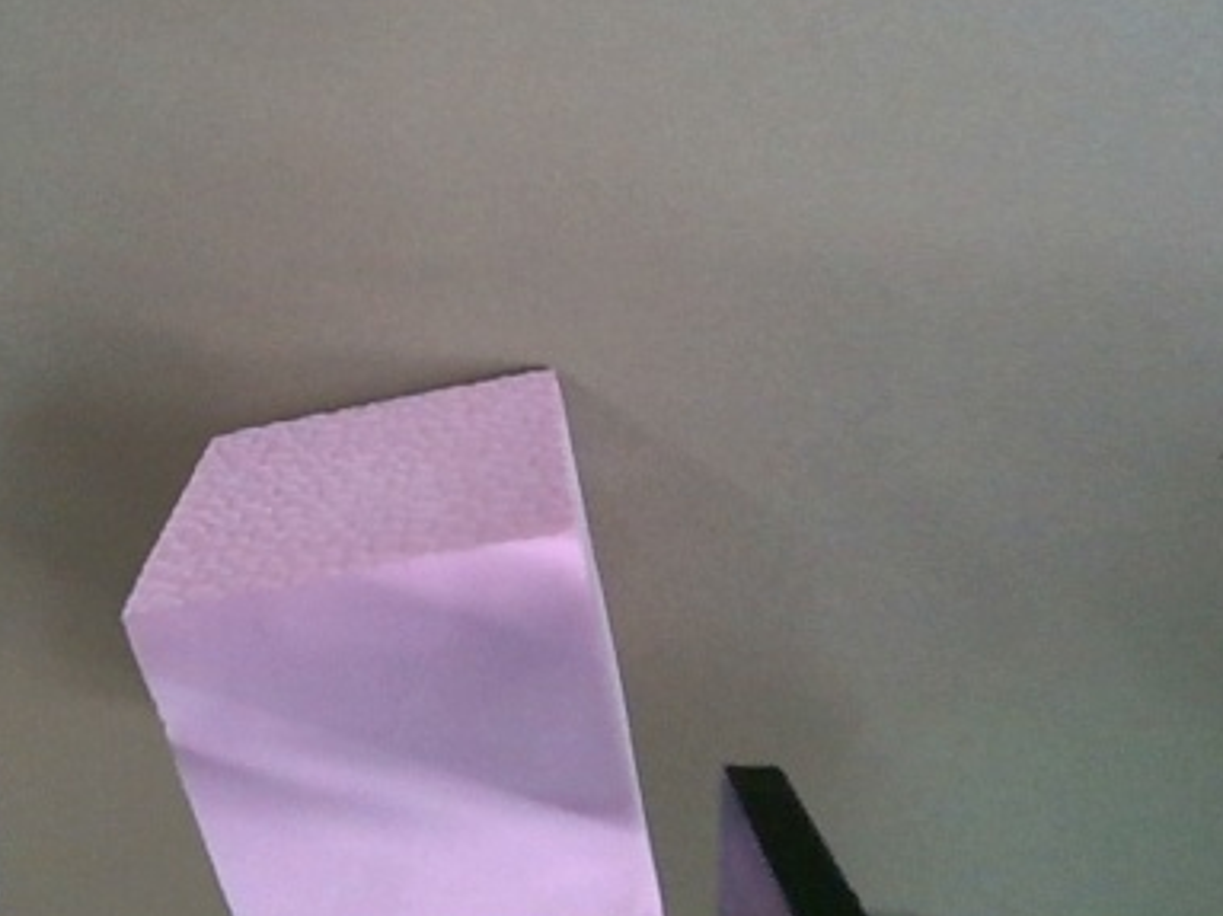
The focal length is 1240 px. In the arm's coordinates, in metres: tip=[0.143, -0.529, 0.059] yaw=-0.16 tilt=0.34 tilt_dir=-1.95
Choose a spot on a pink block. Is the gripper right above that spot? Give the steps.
Pink block: at (397, 729)
Going straight down, the gripper lands at: (357, 826)
Gap right in the image ~ 0.006 m
Gap up in the image ~ 0.019 m
Image right, in the arm's axes = (cos(yaw), sin(yaw)) = (cos(-0.16), sin(-0.16)) = (0.987, -0.159)
Image up, in the arm's axes = (-sin(yaw), cos(yaw)) = (0.159, 0.987)
Move = gap right * image right + gap up * image up = 0.006 * (0.987, -0.159) + 0.019 * (0.159, 0.987) = (0.009, 0.018) m
New position = tip + move = (0.143, -0.529) + (0.009, 0.018) = (0.152, -0.511) m
Length of the move = sqrt(0.009**2 + 0.018**2) = 0.02012 m
Lined up (within 0.02 m)? 0.02012 >= 0.02, so no
